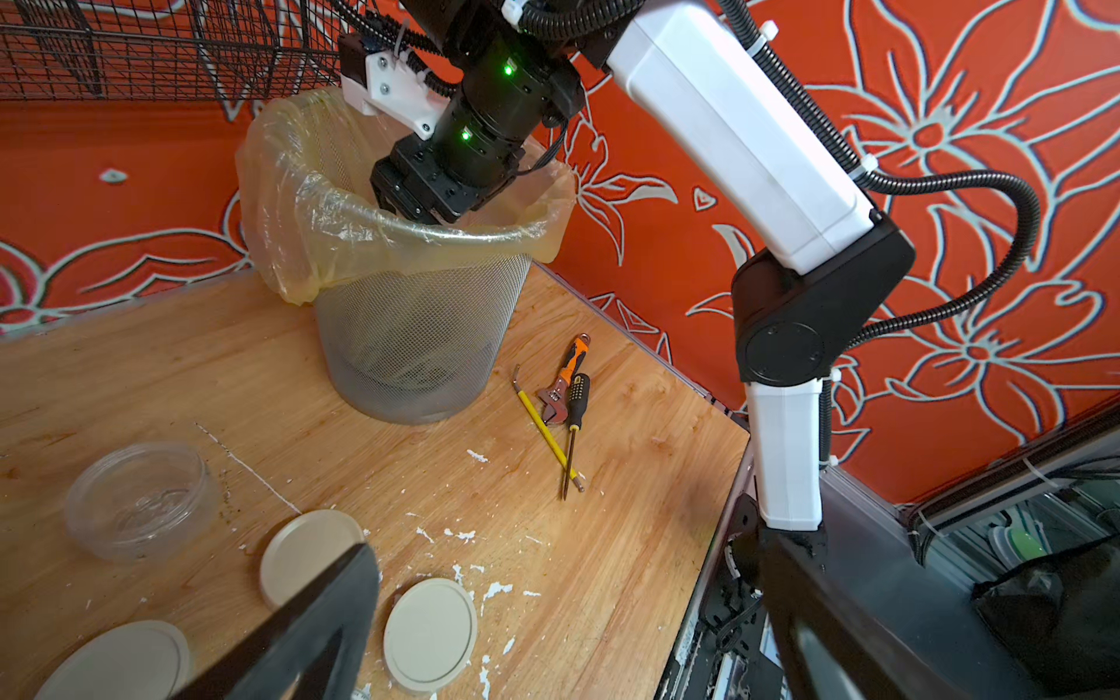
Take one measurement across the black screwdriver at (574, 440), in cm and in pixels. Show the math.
True size ≈ 15.5 cm
Edges: (570, 480), (581, 373)
Size in pixels = √((581 − 570)² + (480 − 373)²) = 108 px
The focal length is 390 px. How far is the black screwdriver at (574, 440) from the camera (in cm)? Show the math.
Depth = focal length × true size / size in pixels = 390 × 15.5 / 108 = 56.0 cm
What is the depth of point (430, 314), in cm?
38.0
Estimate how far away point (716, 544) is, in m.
0.525
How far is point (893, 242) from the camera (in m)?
0.257
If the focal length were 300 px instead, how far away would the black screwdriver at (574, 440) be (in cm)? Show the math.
Depth = focal length × true size / size in pixels = 300 × 15.5 / 108 = 43.1 cm
